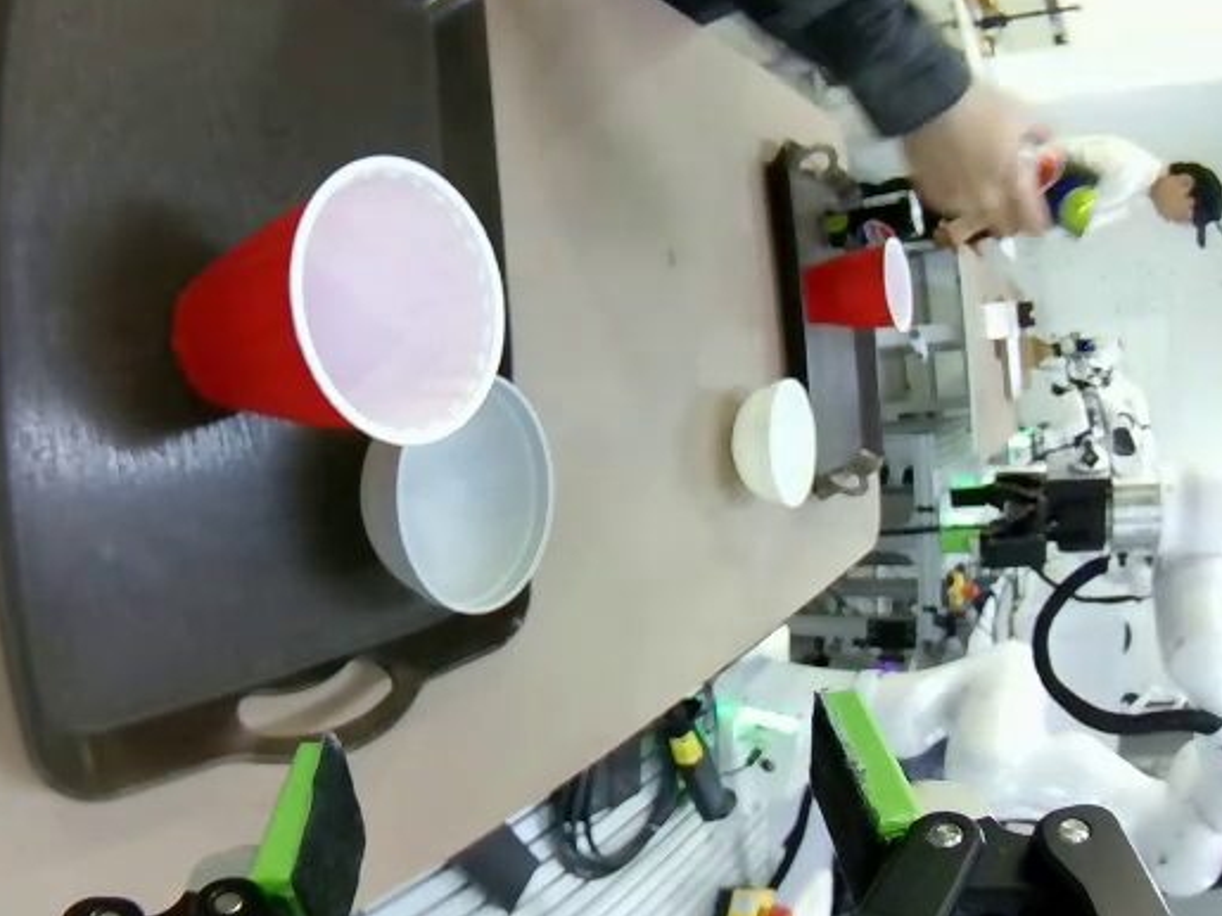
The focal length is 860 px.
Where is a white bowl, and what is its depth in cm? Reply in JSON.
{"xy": [772, 430], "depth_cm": 74.4}
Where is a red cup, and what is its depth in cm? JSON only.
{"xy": [862, 288], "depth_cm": 87.2}
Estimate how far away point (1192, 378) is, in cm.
337.0
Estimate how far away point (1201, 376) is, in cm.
333.7
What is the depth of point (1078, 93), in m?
3.319
